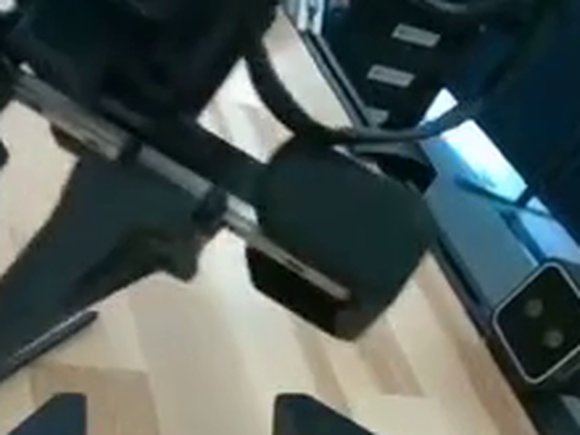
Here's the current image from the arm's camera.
Pick the nearer of the point at column 375, row 354 and the point at column 322, row 249. Answer in a sentence. Between the point at column 375, row 354 and the point at column 322, row 249, the lens is nearest to the point at column 322, row 249.
Give me the difference in range between the point at column 552, row 201 and the point at column 262, row 262, the first being farther. Measure in centimeters. Answer in a sentence. The distance from the camera to the point at column 552, row 201 exceeds that to the point at column 262, row 262 by 238.6 cm.
What depth would a depth sensor at the camera report for the point at column 35, row 141? Measure in centimeters. Answer in a sentence. The camera's distance to the point at column 35, row 141 comes out to 39.1 cm.
How far apart are the point at column 262, row 262 and the point at column 444, row 330 in real space, point to point? Measure in centimeters. Answer in a sentence. Between the point at column 262, row 262 and the point at column 444, row 330, the distance is 22.7 cm.
Of the two, the point at column 444, row 330 and the point at column 141, row 301, which is closest to the camera? Answer in a sentence. In this photo, of the point at column 444, row 330 and the point at column 141, row 301, the one closer to the camera is the point at column 141, row 301.
Roughly how far is the point at column 141, row 301 from the point at column 322, row 249 in the actual scene? Measure in centimeters. Answer in a sentence. Measured in 3D, the distance from the point at column 141, row 301 to the point at column 322, row 249 is 17.3 cm.
Between the point at column 375, row 354 and the point at column 552, row 201, how far is it? Measure in centimeters. Answer in a sentence. The point at column 552, row 201 and the point at column 375, row 354 sit about 231.7 cm from each other.
